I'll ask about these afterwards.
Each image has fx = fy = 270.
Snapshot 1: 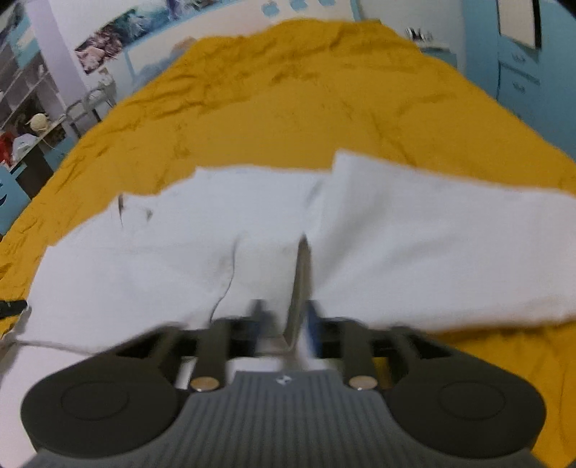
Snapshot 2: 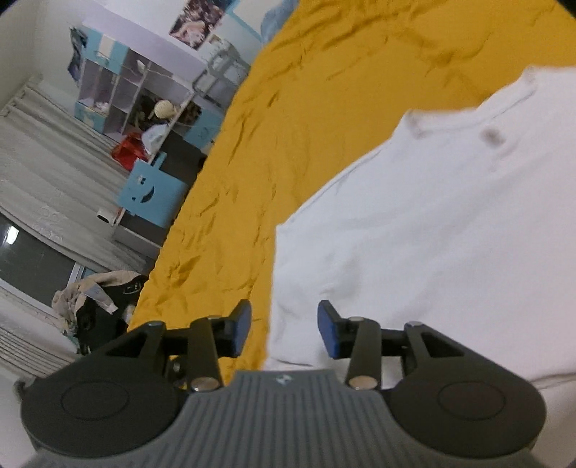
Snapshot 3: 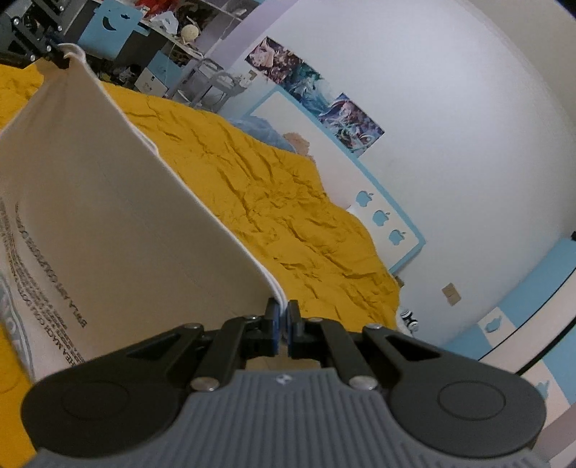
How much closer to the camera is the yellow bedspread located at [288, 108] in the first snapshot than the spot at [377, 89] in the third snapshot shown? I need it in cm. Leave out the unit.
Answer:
114.4
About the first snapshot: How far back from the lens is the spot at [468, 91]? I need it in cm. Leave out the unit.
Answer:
41.9
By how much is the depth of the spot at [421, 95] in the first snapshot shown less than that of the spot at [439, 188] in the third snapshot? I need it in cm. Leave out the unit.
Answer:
121.1
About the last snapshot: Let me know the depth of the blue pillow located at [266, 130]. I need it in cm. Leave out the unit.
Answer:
150.5
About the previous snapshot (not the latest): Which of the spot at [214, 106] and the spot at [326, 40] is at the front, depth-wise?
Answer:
spot at [326, 40]
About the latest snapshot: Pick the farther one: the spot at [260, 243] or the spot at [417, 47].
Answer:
spot at [417, 47]
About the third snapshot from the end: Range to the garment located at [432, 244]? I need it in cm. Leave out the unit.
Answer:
16.9
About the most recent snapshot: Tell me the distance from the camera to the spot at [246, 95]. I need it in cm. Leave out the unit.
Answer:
193.9
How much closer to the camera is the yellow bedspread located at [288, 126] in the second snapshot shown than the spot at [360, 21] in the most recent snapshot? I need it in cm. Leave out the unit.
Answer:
99.0
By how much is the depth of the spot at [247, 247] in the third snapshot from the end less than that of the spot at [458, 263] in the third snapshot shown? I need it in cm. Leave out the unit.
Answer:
141.9
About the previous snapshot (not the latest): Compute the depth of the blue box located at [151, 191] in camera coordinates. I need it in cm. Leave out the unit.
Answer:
173.5
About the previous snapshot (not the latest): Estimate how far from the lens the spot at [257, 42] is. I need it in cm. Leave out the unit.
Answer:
150.3
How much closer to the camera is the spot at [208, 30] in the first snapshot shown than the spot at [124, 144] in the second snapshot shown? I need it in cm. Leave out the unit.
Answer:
91.0
